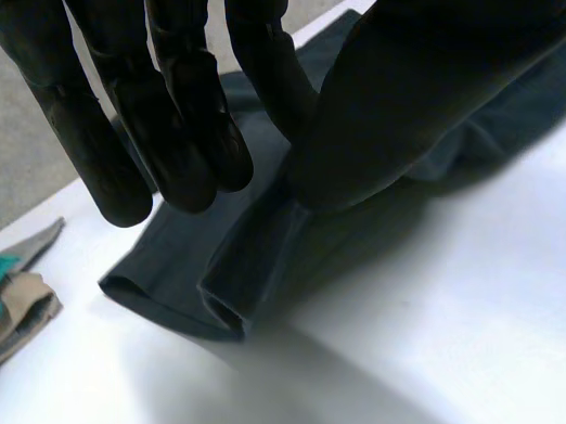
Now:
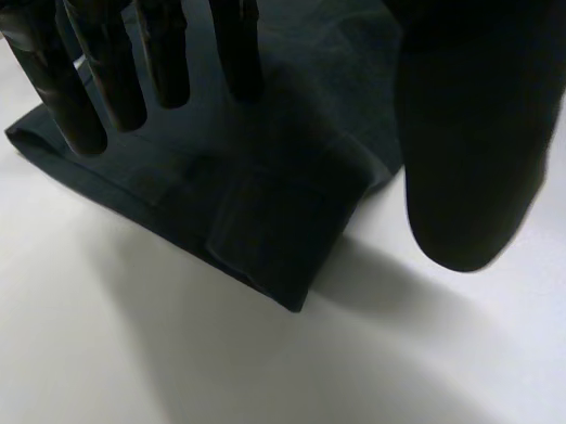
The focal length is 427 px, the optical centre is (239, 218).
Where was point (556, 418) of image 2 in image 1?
out of view
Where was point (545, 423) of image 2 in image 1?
out of view
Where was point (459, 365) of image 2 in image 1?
out of view
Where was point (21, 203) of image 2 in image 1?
[129, 359]
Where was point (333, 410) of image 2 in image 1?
out of view
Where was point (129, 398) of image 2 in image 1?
out of view
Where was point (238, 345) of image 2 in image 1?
out of view
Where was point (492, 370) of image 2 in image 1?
out of view
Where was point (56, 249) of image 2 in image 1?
[178, 421]
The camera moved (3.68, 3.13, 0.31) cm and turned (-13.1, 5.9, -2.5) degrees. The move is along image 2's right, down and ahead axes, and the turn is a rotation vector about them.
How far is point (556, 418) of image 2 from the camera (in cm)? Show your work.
In image 1: out of view, so can't triangulate
Estimated depth ≈ 11.2 cm
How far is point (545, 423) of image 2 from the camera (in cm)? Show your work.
In image 1: out of view, so can't triangulate
Estimated depth ≈ 11.1 cm
